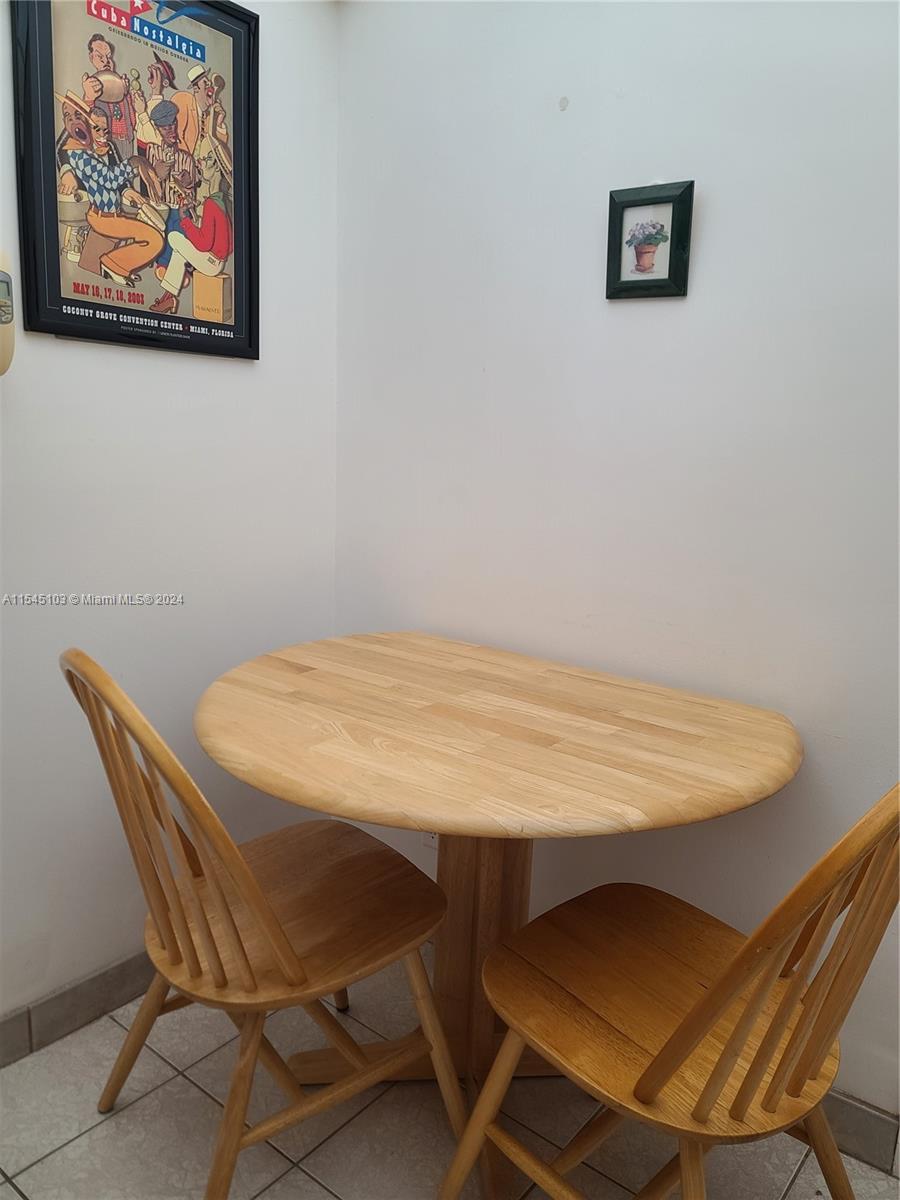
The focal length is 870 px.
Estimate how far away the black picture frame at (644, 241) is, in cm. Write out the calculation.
Edge pixels: (649, 185), (649, 299)
Actual size: about 19.4 cm
Size in pixels = 299 - 185 = 114 px
Depth = focal length * actual size / size in pixels = 870 * 19.4 / 114 = 148.1 cm
